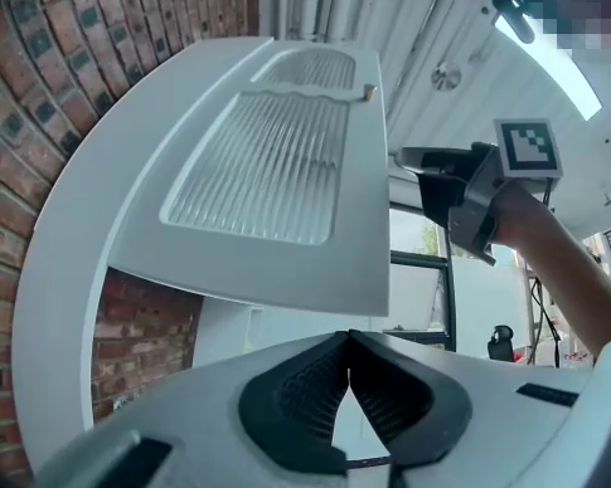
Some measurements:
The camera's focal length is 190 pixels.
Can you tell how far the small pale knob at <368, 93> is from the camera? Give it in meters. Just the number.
0.247
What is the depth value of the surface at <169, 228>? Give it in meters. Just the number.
0.183
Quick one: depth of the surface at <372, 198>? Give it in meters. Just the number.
0.187
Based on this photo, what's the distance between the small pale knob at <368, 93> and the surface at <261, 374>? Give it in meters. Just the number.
0.364
